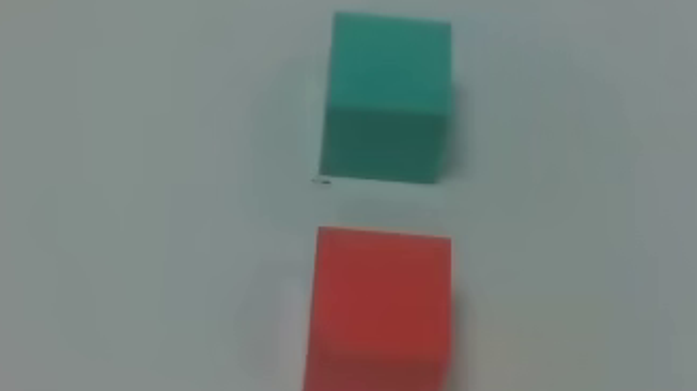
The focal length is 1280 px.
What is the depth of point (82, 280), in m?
0.410
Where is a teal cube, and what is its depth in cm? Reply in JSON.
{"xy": [385, 127], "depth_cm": 41.9}
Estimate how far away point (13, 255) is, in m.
0.414
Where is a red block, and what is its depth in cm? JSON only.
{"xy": [381, 283], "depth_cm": 37.3}
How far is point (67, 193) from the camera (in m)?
0.431
